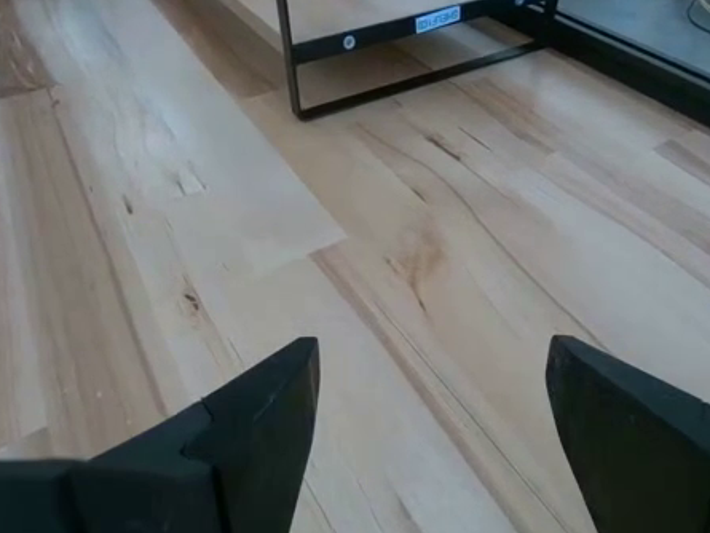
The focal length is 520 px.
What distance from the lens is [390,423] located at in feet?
0.570

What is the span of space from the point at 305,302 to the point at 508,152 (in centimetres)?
14.8

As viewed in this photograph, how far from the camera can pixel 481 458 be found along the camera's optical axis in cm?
16.3

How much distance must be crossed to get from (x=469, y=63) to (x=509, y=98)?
0.165ft

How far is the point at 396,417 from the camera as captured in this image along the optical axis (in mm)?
175

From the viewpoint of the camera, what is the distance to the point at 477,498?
15.4 centimetres

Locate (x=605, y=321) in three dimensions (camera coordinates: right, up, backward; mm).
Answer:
(99, -22, -198)

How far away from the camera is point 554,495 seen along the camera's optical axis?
153 mm

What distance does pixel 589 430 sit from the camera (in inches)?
3.33

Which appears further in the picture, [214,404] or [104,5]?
[104,5]

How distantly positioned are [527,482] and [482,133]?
0.202 metres

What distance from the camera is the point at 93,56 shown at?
38.7cm

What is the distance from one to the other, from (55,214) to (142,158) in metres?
0.055

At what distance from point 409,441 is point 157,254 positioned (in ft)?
0.464

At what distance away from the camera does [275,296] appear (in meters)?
0.217

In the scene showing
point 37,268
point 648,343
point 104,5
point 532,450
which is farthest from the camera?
point 104,5

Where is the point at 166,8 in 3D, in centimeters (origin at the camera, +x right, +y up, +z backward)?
(-15.9, 21.9, -44.9)

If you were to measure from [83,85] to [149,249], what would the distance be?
0.185 metres

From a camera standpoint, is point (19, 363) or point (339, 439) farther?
point (19, 363)

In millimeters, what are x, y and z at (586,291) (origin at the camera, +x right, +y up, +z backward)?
(96, -10, -210)

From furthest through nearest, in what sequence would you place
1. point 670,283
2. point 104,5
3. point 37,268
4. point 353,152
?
point 104,5 → point 353,152 → point 37,268 → point 670,283

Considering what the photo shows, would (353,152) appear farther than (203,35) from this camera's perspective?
No

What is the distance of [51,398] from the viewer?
187 millimetres
